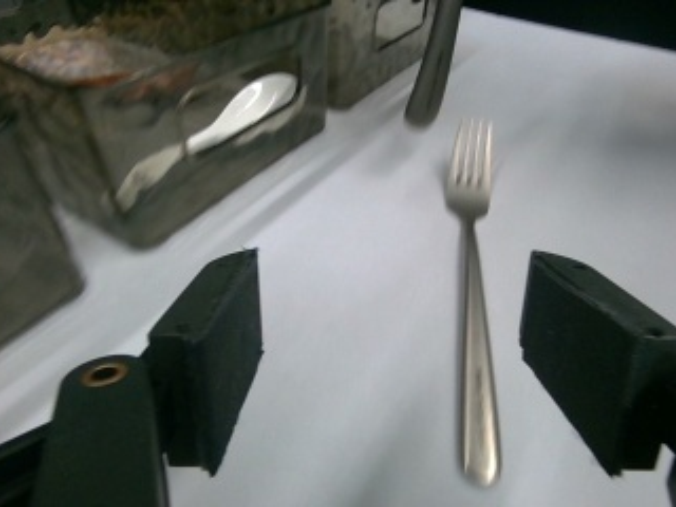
Tell me how far into the scene the fork at (x=472, y=317) sits, measured from the camera.
=> 185 mm, roughly.
The metal spoon at (x=222, y=121) to the spot at (x=341, y=301), how far?
=> That's roughly 100 mm.
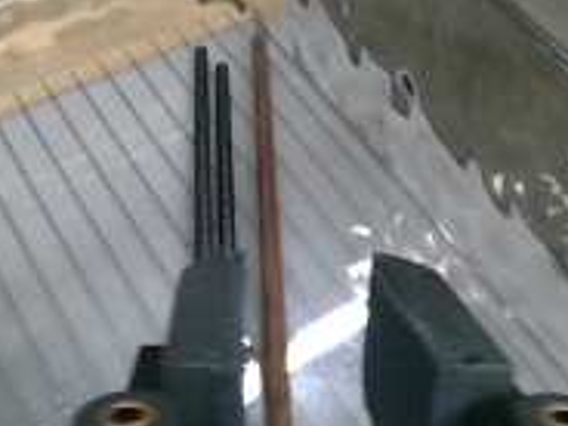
Tell me how far into the scene the spot at (x=23, y=251) sits, measured from the camera.
=> 190 mm, roughly.
The brown chopstick at (x=276, y=362) to the spot at (x=375, y=75), how far?
=> That's roughly 90 mm.
